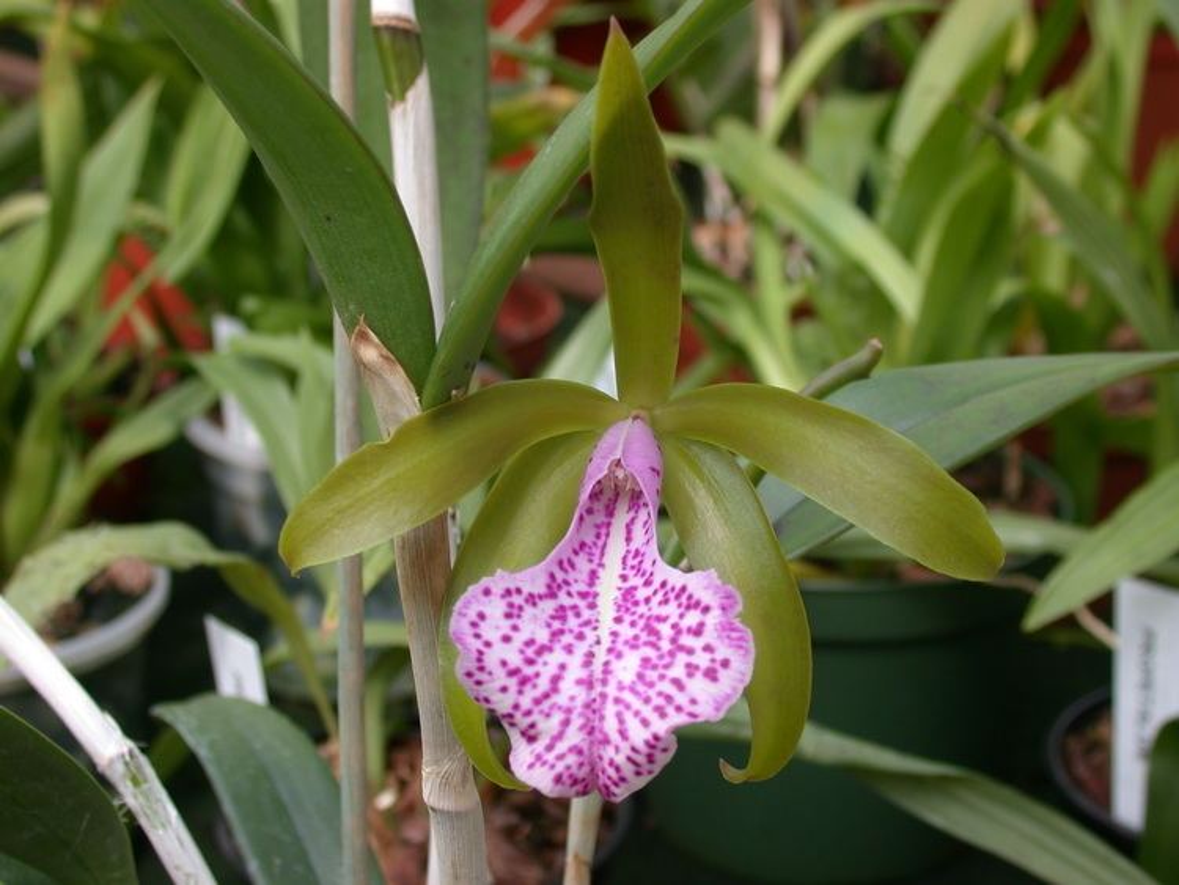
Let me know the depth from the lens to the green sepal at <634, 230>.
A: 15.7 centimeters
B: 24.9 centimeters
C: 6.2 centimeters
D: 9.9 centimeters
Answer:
B: 24.9 centimeters
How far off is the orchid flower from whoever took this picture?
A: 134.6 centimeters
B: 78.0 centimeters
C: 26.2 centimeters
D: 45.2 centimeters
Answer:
C: 26.2 centimeters
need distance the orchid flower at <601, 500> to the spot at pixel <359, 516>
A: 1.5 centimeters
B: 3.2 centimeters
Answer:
B: 3.2 centimeters
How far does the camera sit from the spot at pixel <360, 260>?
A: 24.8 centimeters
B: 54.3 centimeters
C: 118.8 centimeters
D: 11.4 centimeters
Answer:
A: 24.8 centimeters
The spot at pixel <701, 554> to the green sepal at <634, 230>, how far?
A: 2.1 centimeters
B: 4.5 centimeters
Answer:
B: 4.5 centimeters
